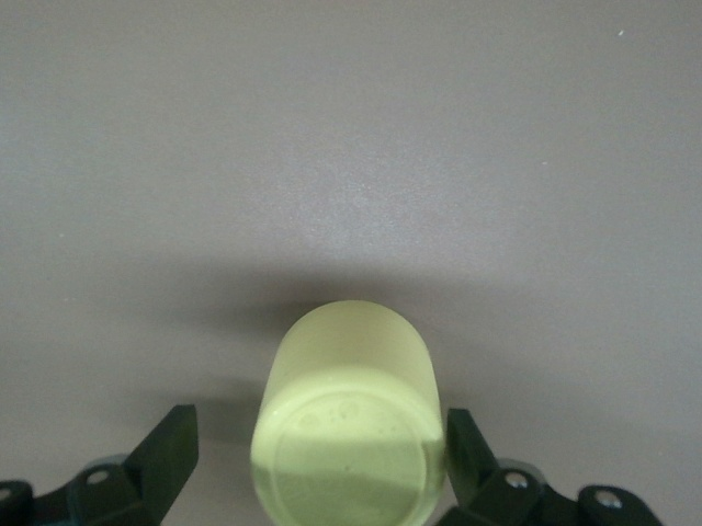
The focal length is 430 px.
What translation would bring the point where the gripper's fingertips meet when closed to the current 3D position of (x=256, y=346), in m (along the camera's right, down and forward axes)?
(-0.035, -0.021, 0.035)

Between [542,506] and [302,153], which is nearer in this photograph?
[542,506]

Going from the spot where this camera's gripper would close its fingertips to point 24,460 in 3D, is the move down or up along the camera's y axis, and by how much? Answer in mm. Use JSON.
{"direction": "down", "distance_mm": 34}

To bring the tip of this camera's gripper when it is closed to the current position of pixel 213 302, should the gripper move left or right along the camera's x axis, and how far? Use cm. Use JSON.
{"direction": "left", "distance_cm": 5.5}

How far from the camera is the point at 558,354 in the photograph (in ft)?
0.649

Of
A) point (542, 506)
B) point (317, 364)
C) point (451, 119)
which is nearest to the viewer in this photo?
point (542, 506)

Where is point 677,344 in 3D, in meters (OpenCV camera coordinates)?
(0.152, 0.038, 0.197)

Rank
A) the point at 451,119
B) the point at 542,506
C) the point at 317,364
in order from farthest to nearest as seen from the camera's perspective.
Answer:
the point at 451,119 > the point at 317,364 > the point at 542,506

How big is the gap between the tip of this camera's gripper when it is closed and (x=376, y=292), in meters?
0.062

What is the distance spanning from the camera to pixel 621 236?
196 millimetres

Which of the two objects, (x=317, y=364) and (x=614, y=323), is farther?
(x=614, y=323)

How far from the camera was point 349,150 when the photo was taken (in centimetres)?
19.6

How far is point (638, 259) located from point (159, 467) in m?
0.212

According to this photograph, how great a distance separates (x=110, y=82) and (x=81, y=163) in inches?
1.58

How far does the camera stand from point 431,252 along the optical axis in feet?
0.646

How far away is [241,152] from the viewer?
0.643 ft

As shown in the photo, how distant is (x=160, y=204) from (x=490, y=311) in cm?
16.2

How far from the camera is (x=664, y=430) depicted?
0.199 meters

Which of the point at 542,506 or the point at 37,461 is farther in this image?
the point at 37,461

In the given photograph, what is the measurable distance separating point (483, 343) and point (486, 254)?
4.1 cm

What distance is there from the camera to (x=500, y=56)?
194 mm

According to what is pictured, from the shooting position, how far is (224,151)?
0.643ft

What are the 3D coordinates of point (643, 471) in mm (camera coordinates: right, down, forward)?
(137, 98, 199)

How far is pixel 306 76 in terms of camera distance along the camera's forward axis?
19.5cm

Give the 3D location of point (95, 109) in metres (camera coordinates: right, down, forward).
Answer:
(-0.120, -0.073, 0.196)

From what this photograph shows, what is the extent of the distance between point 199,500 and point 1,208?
0.166 m

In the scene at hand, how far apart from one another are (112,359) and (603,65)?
26.8 cm
